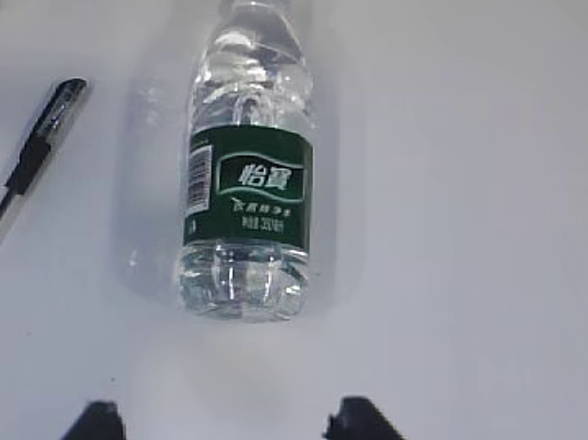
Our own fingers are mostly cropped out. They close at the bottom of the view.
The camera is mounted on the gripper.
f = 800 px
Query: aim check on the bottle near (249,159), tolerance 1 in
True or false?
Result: false
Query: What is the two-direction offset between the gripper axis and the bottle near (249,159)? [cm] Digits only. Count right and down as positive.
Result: 1.5, 3.6
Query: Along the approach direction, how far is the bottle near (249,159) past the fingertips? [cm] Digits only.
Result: 24.5
